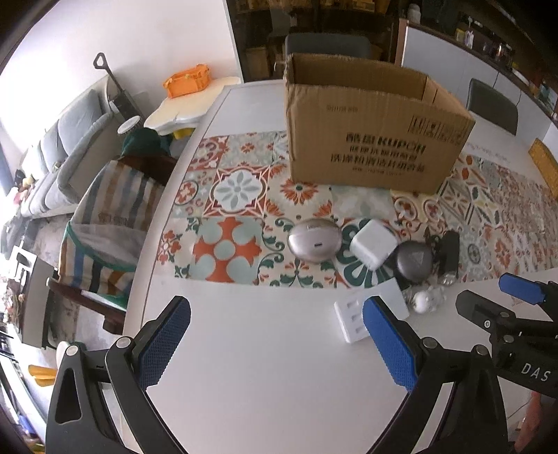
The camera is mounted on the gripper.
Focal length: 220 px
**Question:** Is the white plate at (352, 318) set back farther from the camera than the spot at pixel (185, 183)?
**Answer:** nope

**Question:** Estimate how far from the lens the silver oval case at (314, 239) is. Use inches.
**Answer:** 9.1in

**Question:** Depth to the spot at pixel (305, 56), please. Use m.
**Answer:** 0.234m

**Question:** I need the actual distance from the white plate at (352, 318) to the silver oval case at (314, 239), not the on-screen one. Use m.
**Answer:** 0.093m

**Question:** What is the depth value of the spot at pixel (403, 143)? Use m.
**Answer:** 0.202m

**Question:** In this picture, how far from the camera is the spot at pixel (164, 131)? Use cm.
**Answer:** 101.3cm

